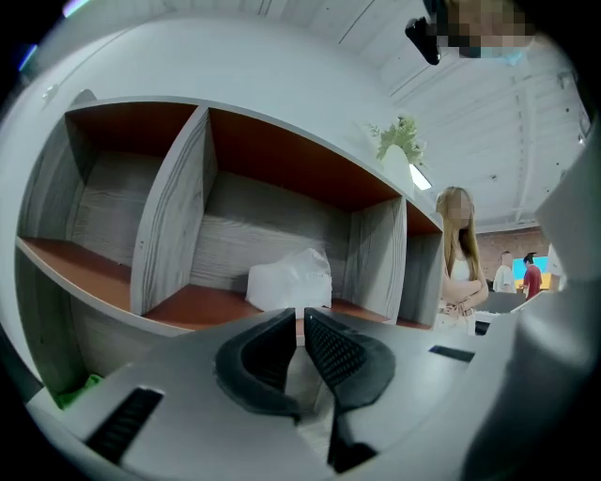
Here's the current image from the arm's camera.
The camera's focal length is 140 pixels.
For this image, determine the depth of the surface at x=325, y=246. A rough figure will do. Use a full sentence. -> The surface at x=325, y=246 sits 29 cm from the camera.
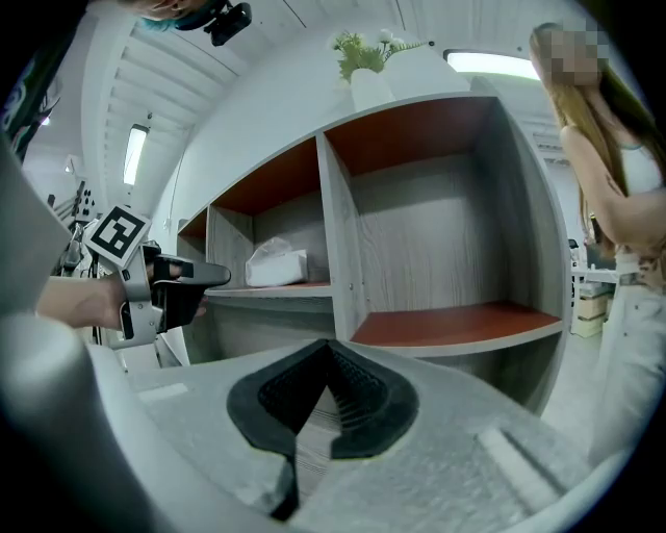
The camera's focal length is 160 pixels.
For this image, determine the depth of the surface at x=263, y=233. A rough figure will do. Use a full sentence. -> The surface at x=263, y=233 sits 40 cm from the camera.
